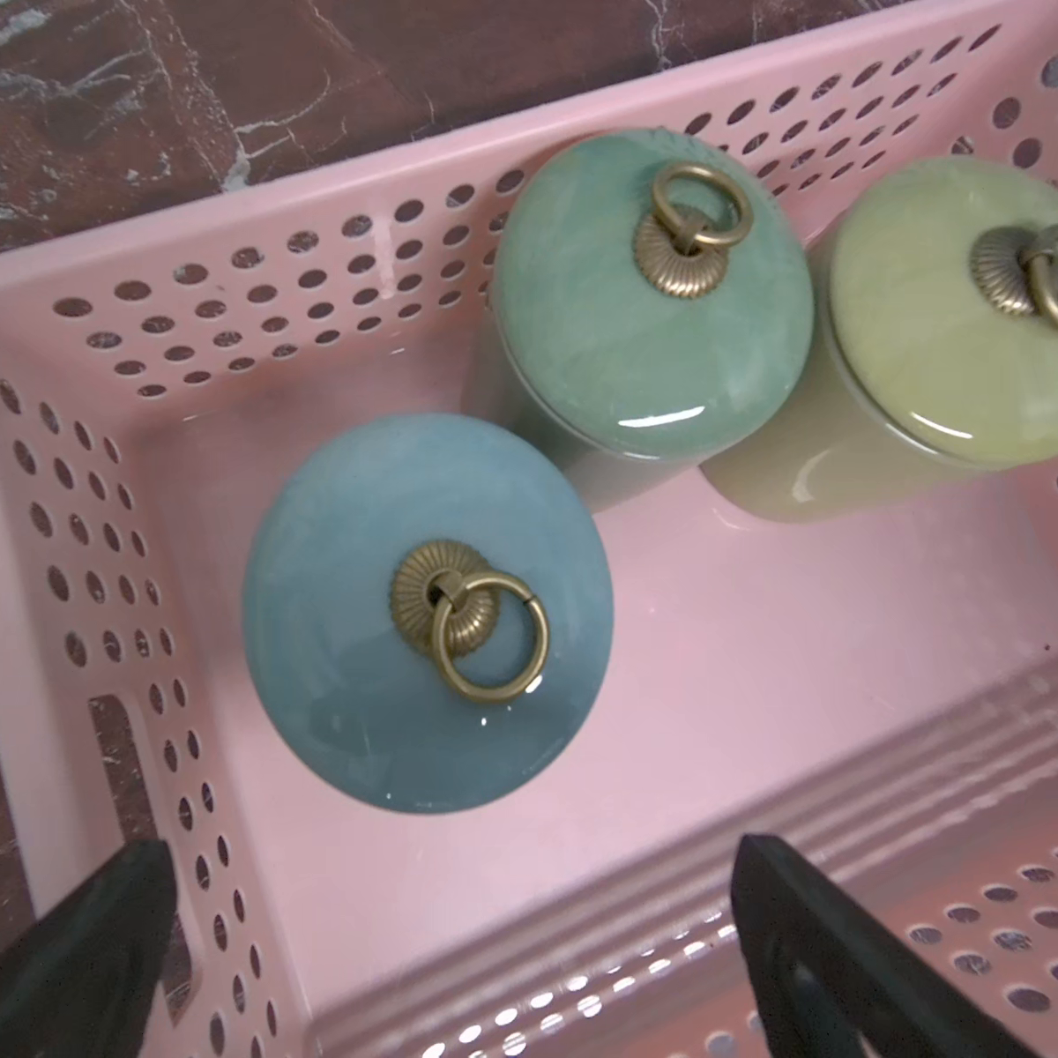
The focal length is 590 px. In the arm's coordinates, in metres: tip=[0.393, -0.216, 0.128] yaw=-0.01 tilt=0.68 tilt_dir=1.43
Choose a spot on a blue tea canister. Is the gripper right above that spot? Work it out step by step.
Blue tea canister: at (427, 592)
Going straight down, the gripper lands at: (440, 823)
Gap right in the picture ≈ -0.003 m
Gap up in the picture ≈ 0.041 m
Picture right, in the arm's axes = (cos(yaw), sin(yaw)) = (cos(-0.01), sin(-0.01)) = (1.000, -0.010)
Picture up, in the arm's axes = (-sin(yaw), cos(yaw)) = (0.010, 1.000)
Move = gap right × picture right + gap up × picture up = -0.003 × (1.000, -0.010) + 0.041 × (0.010, 1.000) = (-0.003, 0.041) m
New position = tip + move = (0.393, -0.216) + (-0.003, 0.041) = (0.390, -0.175) m
Distance to move = √((-0.003)² + 0.041²) = 0.041 m
Lined up (within 0.02 m)? 0.041 ≥ 0.02, so no
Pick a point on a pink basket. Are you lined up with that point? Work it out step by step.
Pink basket: at (943, 689)
Going straight down, the gripper lands at: (440, 823)
Gap right in the picture ≈ 0.196 m
Gap up in the picture ≈ 0.019 m
Picture right, in the arm's axes = (cos(yaw), sin(yaw)) = (cos(-0.01), sin(-0.01)) = (1.000, -0.010)
Picture up, in the arm's axes = (-sin(yaw), cos(yaw)) = (0.010, 1.000)
Move = gap right × picture right + gap up × picture up = 0.196 × (1.000, -0.010) + 0.019 × (0.010, 1.000) = (0.196, 0.017) m
New position = tip + move = (0.393, -0.216) + (0.196, 0.017) = (0.589, -0.199) m
Distance to move = √(0.196² + 0.017²) = 0.197 m
Lined up (within 0.02 m)? 0.197 ≥ 0.02, so no
